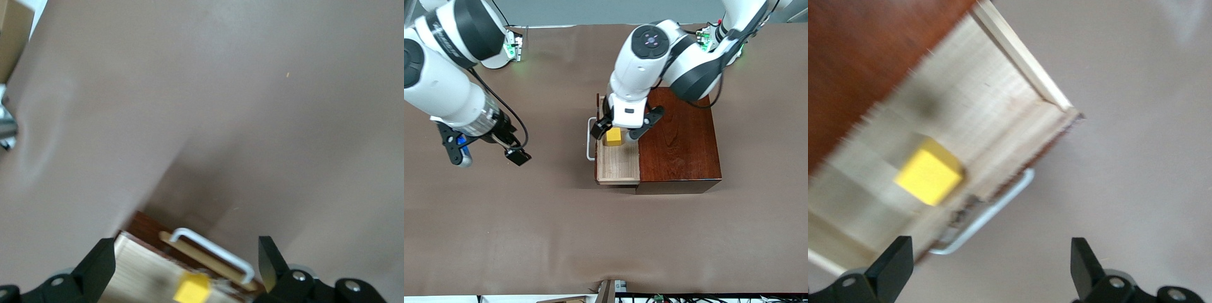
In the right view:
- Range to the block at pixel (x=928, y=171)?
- 0.292 meters
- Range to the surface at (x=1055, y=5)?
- 0.415 meters
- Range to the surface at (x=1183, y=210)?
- 0.587 meters
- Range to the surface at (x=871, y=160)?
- 0.322 meters
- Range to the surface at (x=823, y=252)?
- 0.316 meters
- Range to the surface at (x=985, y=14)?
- 0.244 meters
